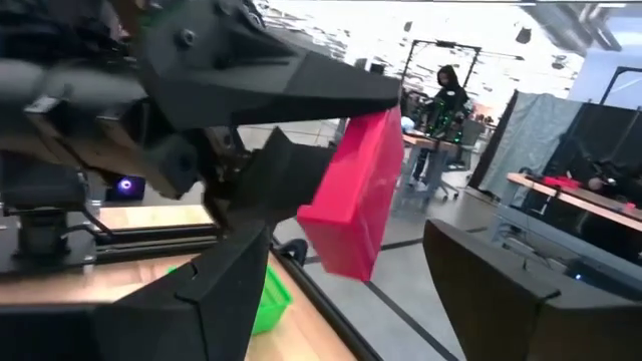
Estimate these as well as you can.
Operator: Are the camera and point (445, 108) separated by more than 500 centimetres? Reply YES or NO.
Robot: NO.
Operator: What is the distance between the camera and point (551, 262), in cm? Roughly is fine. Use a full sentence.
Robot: Along the camera's viewing axis, point (551, 262) is 263 centimetres out.
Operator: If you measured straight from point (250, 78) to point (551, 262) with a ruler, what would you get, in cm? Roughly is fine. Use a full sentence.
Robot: As the crow flies, point (250, 78) to point (551, 262) is 324 centimetres.
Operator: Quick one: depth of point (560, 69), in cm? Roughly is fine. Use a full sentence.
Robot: The camera sees point (560, 69) at a depth of 420 centimetres.
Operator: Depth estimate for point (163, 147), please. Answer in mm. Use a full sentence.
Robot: The depth of point (163, 147) is 137 millimetres.
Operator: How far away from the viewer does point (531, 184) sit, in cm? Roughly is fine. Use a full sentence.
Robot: Point (531, 184) sits 254 centimetres from the camera.
